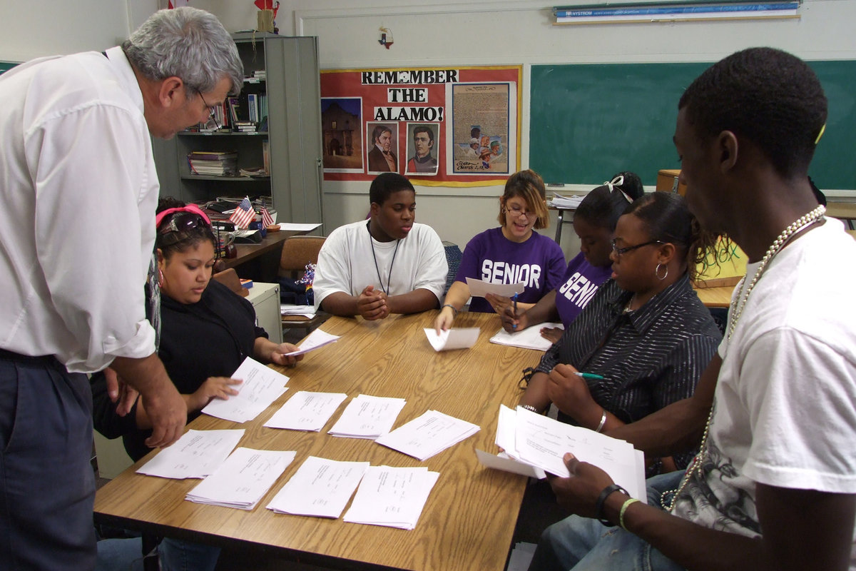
depth of the bulletin board near (422, 123) = 14.9 ft
camera range to the black-framed glasses near (180, 226) = 6.1 ft
the bulletin board near (422, 123) measured length = 3.9 ft
depth reading for the woman in striped shirt near (633, 326) = 5.6 ft
